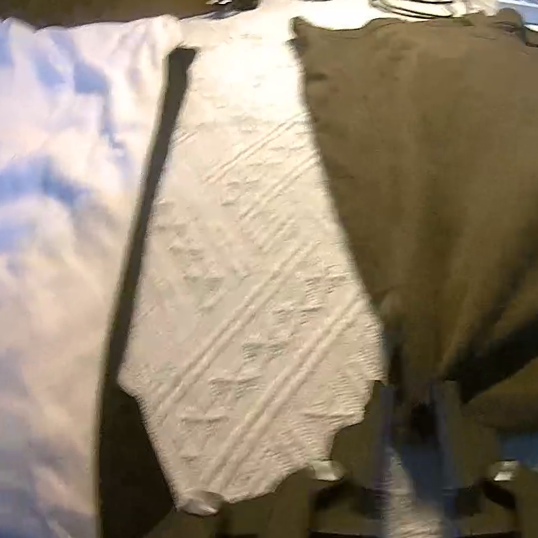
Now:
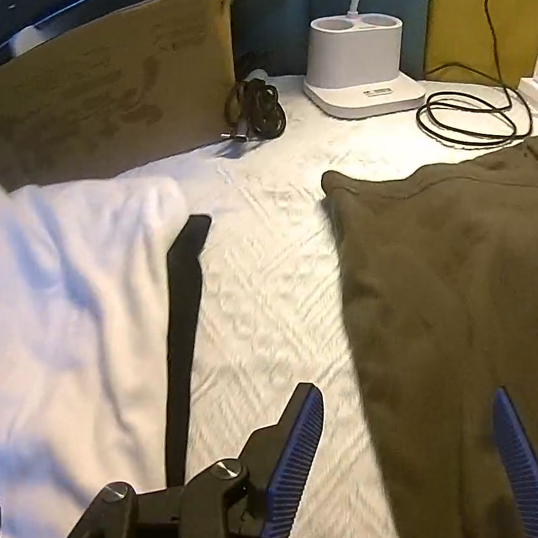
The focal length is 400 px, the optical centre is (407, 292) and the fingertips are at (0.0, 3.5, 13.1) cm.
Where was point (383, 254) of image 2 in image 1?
[335, 63]
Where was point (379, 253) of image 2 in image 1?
[332, 63]
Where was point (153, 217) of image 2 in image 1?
[157, 33]
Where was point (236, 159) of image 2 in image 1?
[219, 20]
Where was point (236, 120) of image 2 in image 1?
out of view
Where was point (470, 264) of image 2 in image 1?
[407, 81]
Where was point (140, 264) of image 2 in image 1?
[142, 60]
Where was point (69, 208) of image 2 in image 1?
[84, 35]
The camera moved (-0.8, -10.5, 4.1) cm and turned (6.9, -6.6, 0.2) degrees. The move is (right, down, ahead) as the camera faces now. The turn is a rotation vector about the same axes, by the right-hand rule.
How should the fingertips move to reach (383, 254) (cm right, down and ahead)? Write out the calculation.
Same point in image 1: (335, 63)
Lens distortion: too large to triangulate
Depth by eye ≈ 20.9 cm
Right of the camera = (x - centre x) × depth / focal length = (383 - 407) × 20.9 / 400 = -1.3 cm
Down from the camera = (y - centre y) × depth / focal length = (254 - 292) × 20.9 / 400 = -2.0 cm
From the fingertips = (right, down, depth) - fingertips = (-1.3, -2.0, 20.9) - (0.0, 3.5, 13.1) = (-1.3, -5.5, 7.8) cm
Is that point where the fingertips would close? no
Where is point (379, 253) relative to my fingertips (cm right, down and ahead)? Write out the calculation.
Same point in image 1: (332, 63)
Lens distortion: too large to triangulate
Depth by eye ≈ 21.0 cm
Right of the camera = (x - centre x) × depth / focal length = (379 - 407) × 21.0 / 400 = -1.5 cm
Down from the camera = (y - centre y) × depth / focal length = (253 - 292) × 21.0 / 400 = -2.0 cm
From the fingertips = (right, down, depth) - fingertips = (-1.5, -2.0, 21.0) - (0.0, 3.5, 13.1) = (-1.5, -5.5, 7.9) cm
Is that point where the fingertips would close? no
